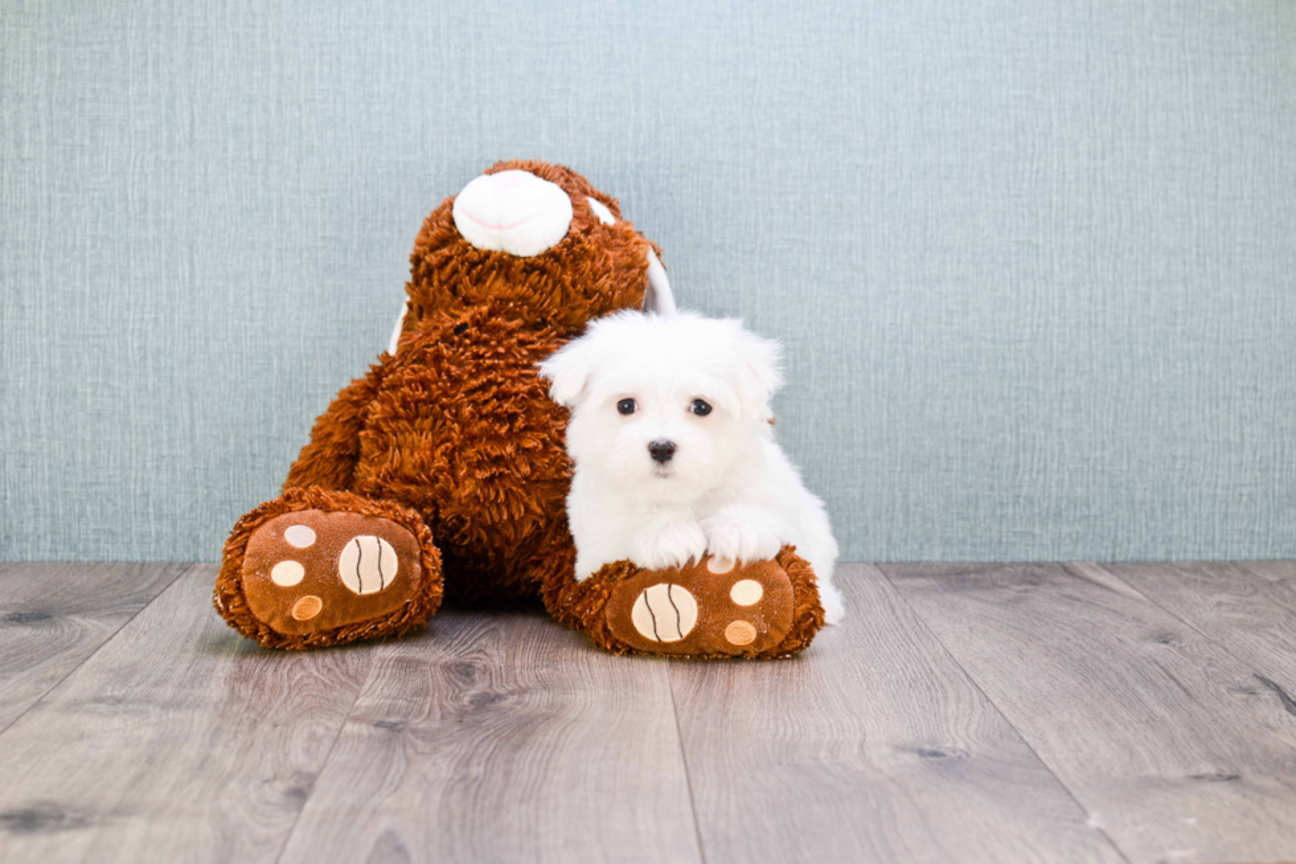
(1) For this image, determine the depth of the brown teddy bear.
Solution: about 1.03 m
(2) What depth does the camera see the surface at column 923, row 479 at?
Solution: about 1.23 m
(3) Estimate the distance from the camera to the surface at column 837, row 463.
Solution: about 1.22 m
(4) Estimate the camera's range to the surface at column 821, row 441.
Solution: about 1.22 m
(5) Quick one: depth of the surface at column 996, row 315?
Solution: about 1.21 m
(6) I need the actual distance from the brown teddy bear @ column 484, row 453 to the surface at column 821, row 441, not the on-screen one.
Solution: about 0.29 m
